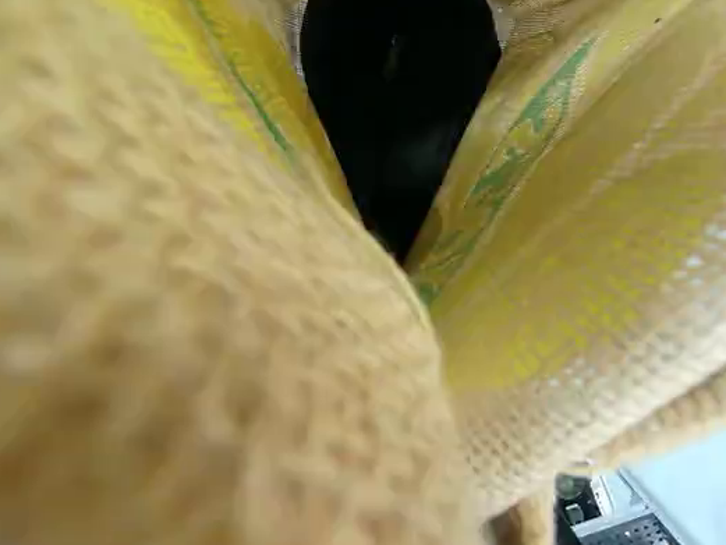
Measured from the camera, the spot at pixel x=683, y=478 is 0.713 metres away.
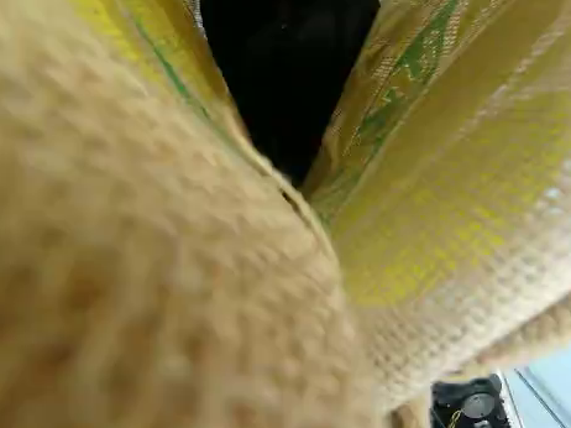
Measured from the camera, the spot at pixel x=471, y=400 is 0.532 metres away.
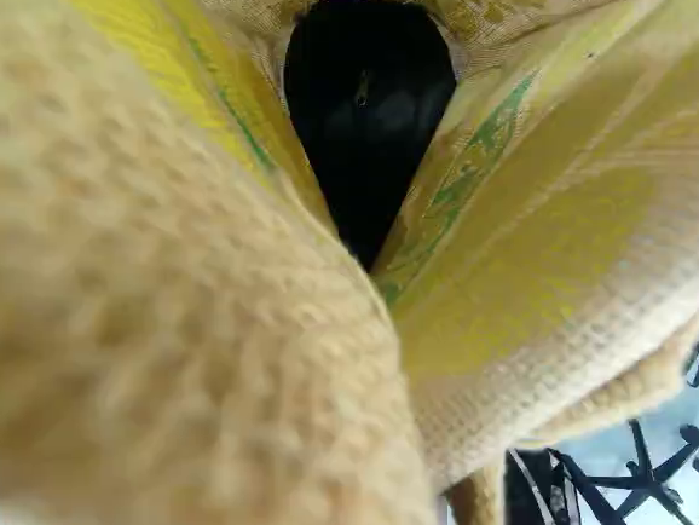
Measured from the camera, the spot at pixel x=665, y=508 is 1.026 metres away.
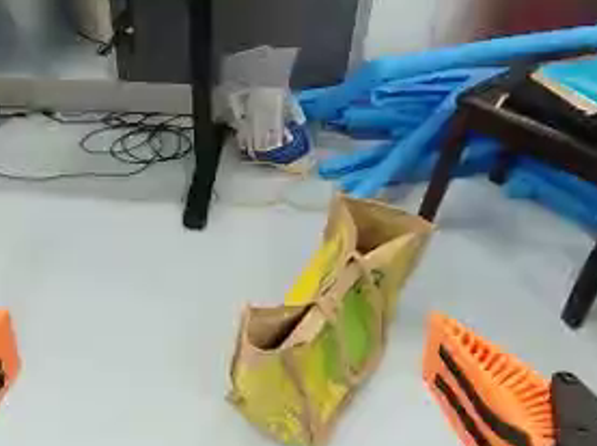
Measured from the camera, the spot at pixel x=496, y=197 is 1.712 metres away.
